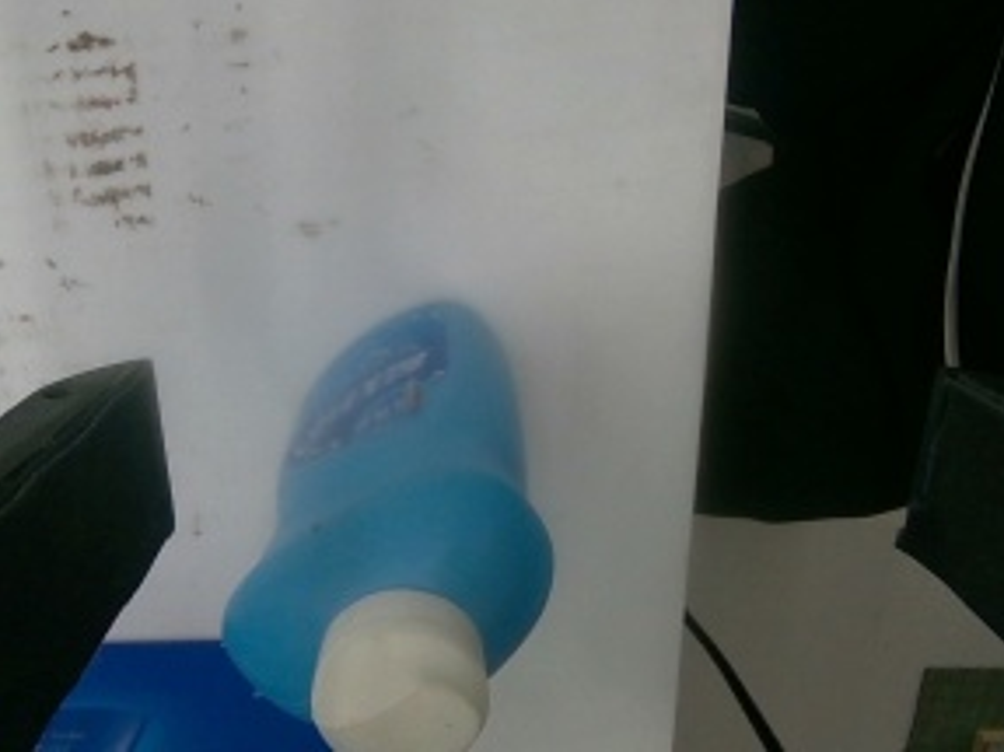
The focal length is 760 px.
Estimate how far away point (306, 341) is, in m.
0.311
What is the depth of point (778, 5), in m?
0.322
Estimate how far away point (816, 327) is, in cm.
37.7
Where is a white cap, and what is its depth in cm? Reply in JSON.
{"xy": [400, 673], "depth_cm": 13.1}
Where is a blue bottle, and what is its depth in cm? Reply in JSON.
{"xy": [390, 603], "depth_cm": 14.4}
